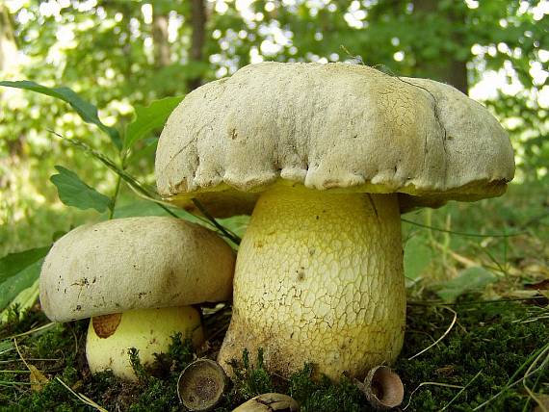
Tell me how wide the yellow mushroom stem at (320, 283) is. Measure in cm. Somewhere near 7cm.
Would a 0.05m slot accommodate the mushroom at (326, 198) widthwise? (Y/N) N.
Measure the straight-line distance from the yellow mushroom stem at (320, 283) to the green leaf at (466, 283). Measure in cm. Roughly 14cm.
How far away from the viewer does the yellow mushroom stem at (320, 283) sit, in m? Somewhere near 0.26m.
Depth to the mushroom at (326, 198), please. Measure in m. It's 0.26m away.
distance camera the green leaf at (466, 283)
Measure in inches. About 14in from the camera.
